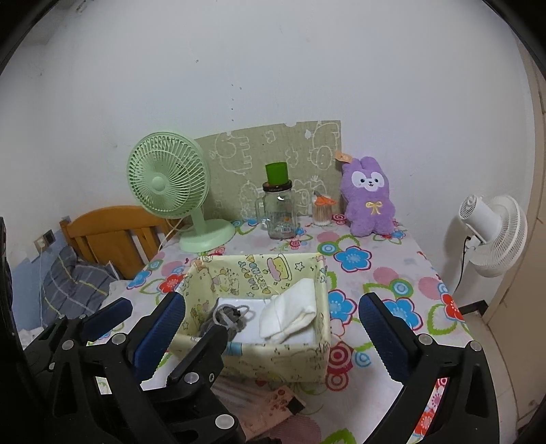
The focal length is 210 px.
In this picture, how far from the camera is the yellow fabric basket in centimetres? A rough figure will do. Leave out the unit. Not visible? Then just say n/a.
18
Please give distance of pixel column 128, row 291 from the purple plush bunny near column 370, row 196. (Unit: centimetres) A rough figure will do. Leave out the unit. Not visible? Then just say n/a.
63
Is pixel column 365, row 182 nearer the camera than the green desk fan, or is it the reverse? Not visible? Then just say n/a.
green desk fan
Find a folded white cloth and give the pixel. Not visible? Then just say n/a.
column 290, row 313
